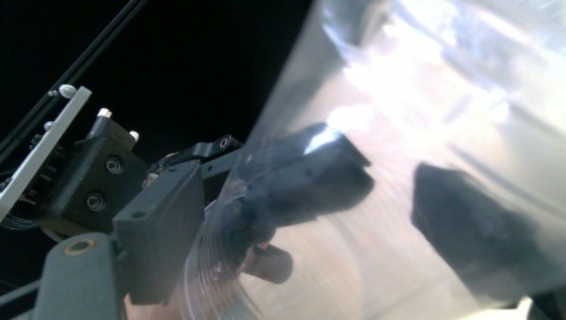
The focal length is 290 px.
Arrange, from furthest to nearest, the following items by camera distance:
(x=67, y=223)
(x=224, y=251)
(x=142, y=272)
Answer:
(x=67, y=223)
(x=224, y=251)
(x=142, y=272)

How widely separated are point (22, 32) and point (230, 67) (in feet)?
2.247

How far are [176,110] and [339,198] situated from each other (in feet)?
3.955

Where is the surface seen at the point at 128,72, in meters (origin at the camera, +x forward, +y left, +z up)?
(1.074, 0.572, 0.324)

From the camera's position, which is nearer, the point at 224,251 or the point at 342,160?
the point at 342,160

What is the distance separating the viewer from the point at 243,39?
1.210 m

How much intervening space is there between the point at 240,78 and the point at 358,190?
1.240 meters

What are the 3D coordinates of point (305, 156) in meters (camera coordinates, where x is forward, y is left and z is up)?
(0.075, -0.006, 0.001)

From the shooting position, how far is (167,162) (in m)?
0.166

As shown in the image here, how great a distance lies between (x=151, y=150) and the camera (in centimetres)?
115.2

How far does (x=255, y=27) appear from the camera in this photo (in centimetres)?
120.5

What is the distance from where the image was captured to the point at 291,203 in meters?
0.077

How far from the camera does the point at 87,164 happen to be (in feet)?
0.429

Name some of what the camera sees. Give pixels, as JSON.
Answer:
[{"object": "cup", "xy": [433, 134]}]

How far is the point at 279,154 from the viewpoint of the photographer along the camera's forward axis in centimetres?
8.1

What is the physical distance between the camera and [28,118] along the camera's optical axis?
0.929 m

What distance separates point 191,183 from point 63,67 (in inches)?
47.22

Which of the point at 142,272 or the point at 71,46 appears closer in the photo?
the point at 142,272
